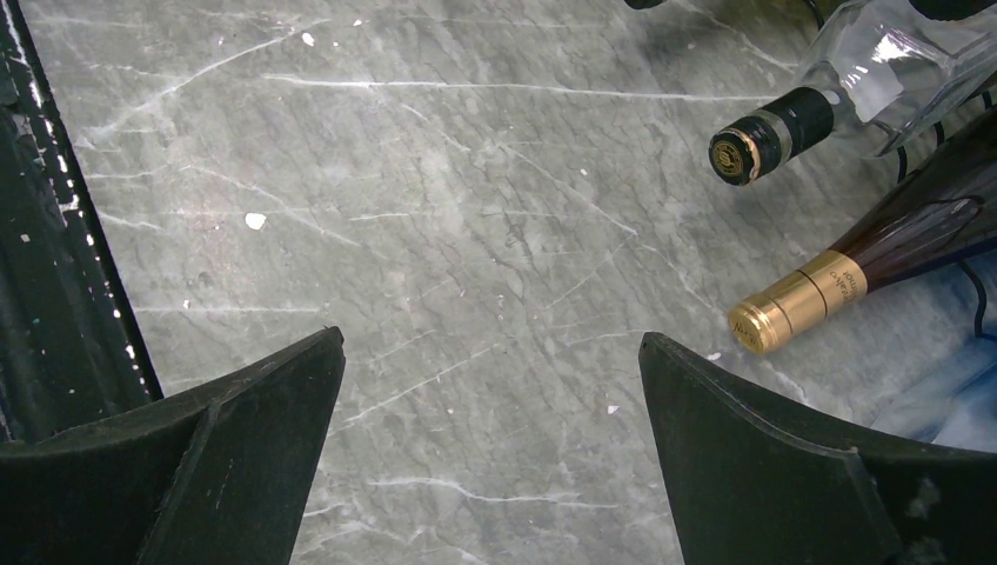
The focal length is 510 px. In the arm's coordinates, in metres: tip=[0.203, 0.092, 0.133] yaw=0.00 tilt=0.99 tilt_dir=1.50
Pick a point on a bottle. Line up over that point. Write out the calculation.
Bottle: pixel (898, 61)
Spot straight below the gripper: (471, 342)
Gap right in the picture ≈ 0.197 m
Gap up in the picture ≈ 0.132 m
Picture right, in the arm's axes = (cos(yaw), sin(yaw)) = (cos(0.00), sin(0.00)) = (1.000, 0.000)
Picture up, in the arm's axes = (-sin(yaw), cos(yaw)) = (0.000, 1.000)
Move = gap right · picture right + gap up · picture up = 0.197 · (1.000, 0.000) + 0.132 · (0.000, 1.000) = (0.197, 0.132) m
Goal = tip + move = (0.203, 0.092) + (0.197, 0.132) = (0.400, 0.224) m
Distance to move = √(0.197² + 0.132²) = 0.237 m
Lined up before moving (within 0.02 m)? 0.237 ≥ 0.02, so no
